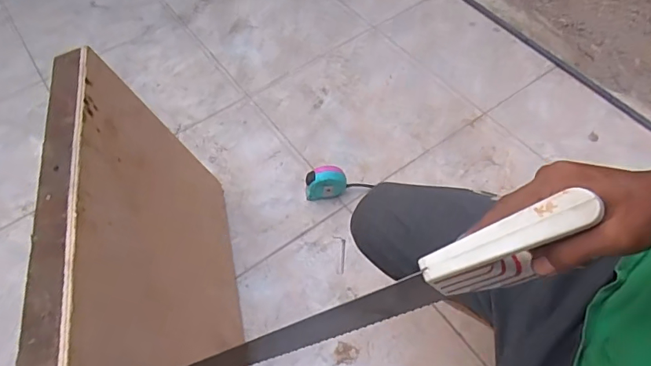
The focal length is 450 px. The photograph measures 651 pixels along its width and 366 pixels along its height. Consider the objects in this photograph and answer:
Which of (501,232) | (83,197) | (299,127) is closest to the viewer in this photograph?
(501,232)

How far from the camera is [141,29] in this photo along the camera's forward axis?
1271mm

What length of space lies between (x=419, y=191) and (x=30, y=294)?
1.518 ft

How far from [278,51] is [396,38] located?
0.316 meters

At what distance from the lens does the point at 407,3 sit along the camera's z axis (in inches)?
50.12

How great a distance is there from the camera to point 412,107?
1.077m

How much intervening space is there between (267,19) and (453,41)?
557 mm

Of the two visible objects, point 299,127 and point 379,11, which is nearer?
point 299,127

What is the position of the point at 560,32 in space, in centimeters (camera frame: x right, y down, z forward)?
(61.5, -39.4, 118.8)

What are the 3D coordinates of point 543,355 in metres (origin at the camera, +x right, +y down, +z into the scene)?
(0.248, 0.196, 0.516)

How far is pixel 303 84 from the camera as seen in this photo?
112.7 cm

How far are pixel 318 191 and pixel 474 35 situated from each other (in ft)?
2.103

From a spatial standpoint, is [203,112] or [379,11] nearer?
[203,112]

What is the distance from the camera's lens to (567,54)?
1.143 m

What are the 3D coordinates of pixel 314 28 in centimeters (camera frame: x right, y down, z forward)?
(-3.0, -41.7, 122.2)

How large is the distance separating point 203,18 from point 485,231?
4.211 feet

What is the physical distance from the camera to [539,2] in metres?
1.277

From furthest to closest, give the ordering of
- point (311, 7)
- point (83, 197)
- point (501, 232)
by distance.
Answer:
point (311, 7) → point (83, 197) → point (501, 232)

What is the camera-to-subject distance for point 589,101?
3.446 feet

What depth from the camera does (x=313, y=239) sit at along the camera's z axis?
0.900m

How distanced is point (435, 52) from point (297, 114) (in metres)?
0.404

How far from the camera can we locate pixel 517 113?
104.7cm
